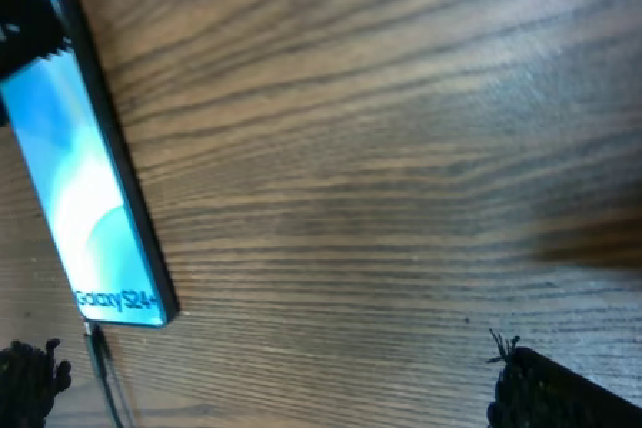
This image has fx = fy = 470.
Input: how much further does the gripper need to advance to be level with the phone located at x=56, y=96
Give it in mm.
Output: 125 mm.
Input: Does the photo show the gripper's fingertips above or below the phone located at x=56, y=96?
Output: The gripper's fingertips appear below the phone located at x=56, y=96 in the photo.
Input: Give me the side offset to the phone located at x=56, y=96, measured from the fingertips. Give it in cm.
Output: 9.6 cm to the left, roughly.
